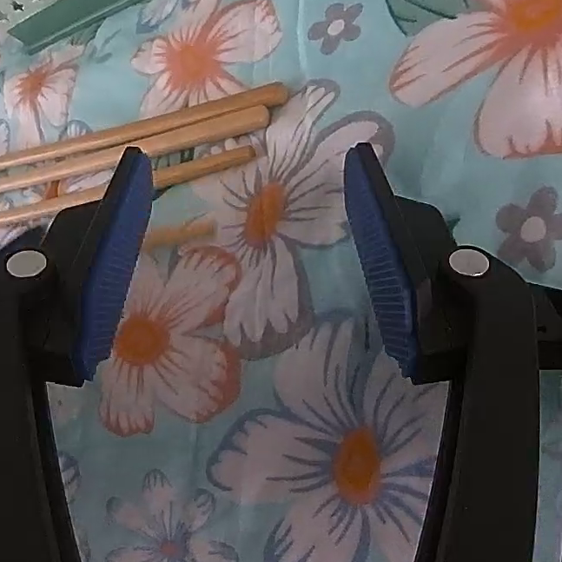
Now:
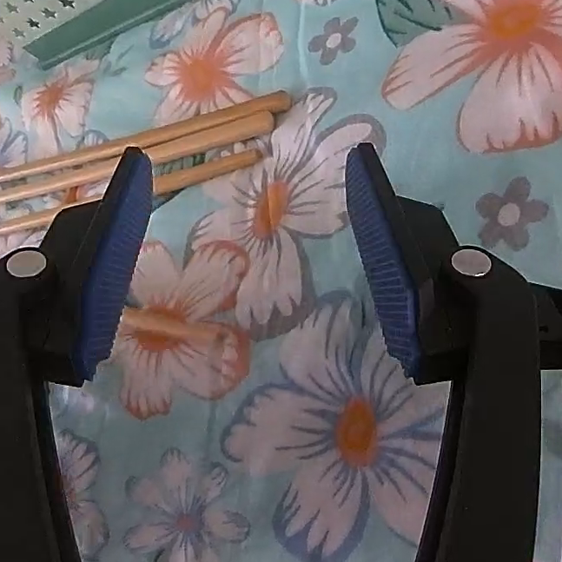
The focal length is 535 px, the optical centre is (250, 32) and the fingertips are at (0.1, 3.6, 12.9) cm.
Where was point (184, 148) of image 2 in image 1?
[172, 143]
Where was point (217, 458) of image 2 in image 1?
[203, 484]
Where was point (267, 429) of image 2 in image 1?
[259, 457]
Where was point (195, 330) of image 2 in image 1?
[180, 345]
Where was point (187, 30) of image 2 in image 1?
[177, 14]
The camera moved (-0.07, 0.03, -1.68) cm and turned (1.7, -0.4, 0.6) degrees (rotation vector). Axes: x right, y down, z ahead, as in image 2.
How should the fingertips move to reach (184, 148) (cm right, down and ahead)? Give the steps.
Match in image 1: (172, 143)
Lens distortion: small
Without the rotation = (172, 143) rotated by (-1.7, 0.4, -0.6) degrees = (177, 160)
Parallax in y = 160 - 148 = 12 px
Pixels from centre = 160 - 32 = 128 px
Depth = (focal length * move down - pixels from centre * move ahead) / parallax = (535 * 0.03 - 128 * (-1.68)) / 12 = (16.05 - (-215.04)) / 12 = 231.09 / 12 = 19.3 cm
Right of the camera = (x - centre x) * depth / focal length = (184 - 250) * 19.3 / 535 = -2.4 cm
Down from the camera = (y - centre y) * depth / focal length = (148 - 32) * 19.3 / 535 = 4.2 cm
Offset = (right, down, depth) - fingertips = (-2.4, 4.2, 19.3) - (0.1, 3.6, 12.9) = (-2.5, 0.6, 6.4) cm
If I closed now, would that point be between the fingertips? no
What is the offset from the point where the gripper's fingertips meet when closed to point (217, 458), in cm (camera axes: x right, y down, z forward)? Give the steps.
Match in image 1: (203, 484)
Lens distortion: too large to triangulate
Depth ≈ 11.1 cm
Right of the camera ≈ -0.9 cm
Down from the camera ≈ 11.6 cm
Offset = (right, down, depth) - fingertips = (-0.9, 11.6, 11.1) - (0.1, 3.6, 12.9) = (-1.0, 8.0, -1.8) cm
If I closed now, would that point be between the fingertips? no
